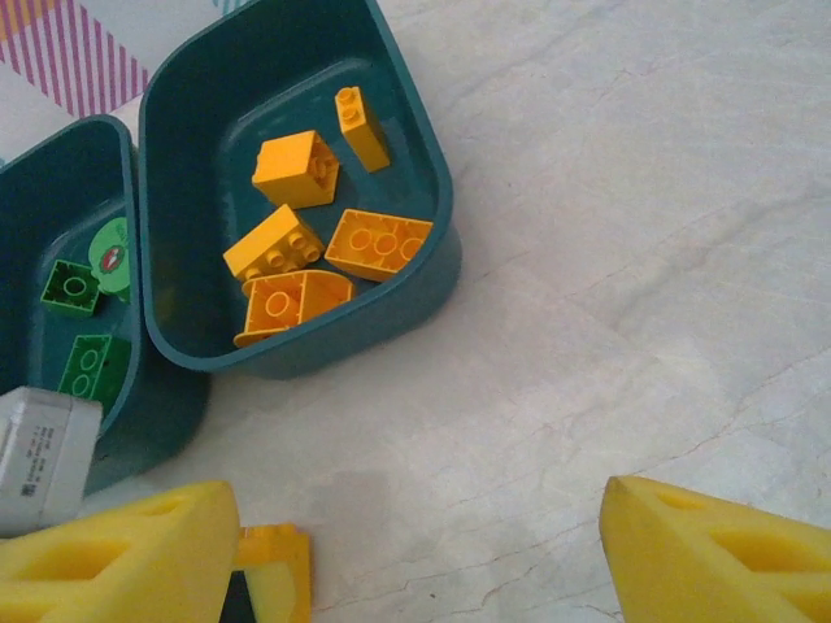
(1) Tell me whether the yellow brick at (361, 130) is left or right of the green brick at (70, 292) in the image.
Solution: Right.
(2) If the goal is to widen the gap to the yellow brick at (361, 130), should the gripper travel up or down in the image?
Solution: Down.
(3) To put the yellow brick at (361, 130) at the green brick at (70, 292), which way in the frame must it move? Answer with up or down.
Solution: Down.
